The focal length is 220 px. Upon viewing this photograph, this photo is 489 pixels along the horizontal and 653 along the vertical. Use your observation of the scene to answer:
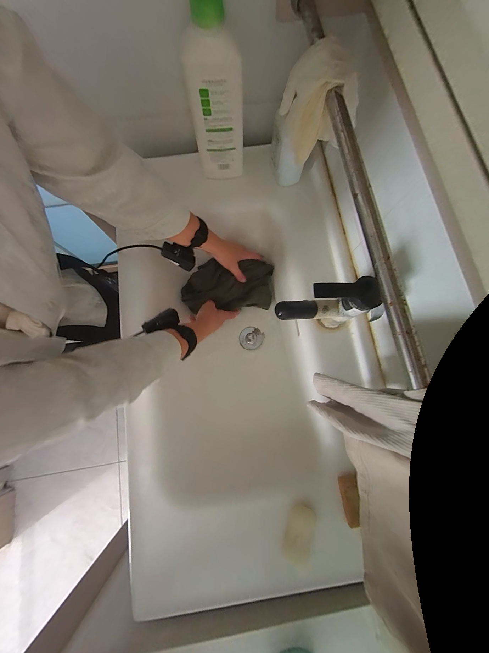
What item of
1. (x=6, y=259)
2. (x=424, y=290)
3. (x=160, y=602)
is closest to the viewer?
(x=6, y=259)

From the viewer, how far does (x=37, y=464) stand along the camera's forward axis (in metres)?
1.163

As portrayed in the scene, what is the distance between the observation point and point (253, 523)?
379mm

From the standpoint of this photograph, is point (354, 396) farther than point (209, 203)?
No

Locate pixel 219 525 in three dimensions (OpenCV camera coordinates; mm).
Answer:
(-45, 359, 391)

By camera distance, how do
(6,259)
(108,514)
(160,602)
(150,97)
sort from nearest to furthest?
1. (6,259)
2. (160,602)
3. (150,97)
4. (108,514)

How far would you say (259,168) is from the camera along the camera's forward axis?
0.529 meters

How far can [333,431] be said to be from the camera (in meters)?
0.416

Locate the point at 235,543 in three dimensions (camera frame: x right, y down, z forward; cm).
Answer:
(-1.6, 37.7, 37.7)

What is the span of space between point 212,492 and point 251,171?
2.323 feet

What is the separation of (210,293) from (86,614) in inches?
26.77

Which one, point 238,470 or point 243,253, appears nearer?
point 238,470

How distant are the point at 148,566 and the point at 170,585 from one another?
0.047 meters

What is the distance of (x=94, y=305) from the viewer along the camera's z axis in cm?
46.4

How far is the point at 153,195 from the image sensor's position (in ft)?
1.080

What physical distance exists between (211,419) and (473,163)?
1.767ft

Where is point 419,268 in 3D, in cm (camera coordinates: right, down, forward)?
(24.2, -8.0, 30.0)

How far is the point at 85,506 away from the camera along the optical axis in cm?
114.4

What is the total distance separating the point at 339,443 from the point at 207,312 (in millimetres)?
364

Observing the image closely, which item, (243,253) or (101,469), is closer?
(243,253)

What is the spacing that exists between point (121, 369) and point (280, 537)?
389 millimetres

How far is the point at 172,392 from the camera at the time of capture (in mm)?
524

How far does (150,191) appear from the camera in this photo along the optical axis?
324 mm
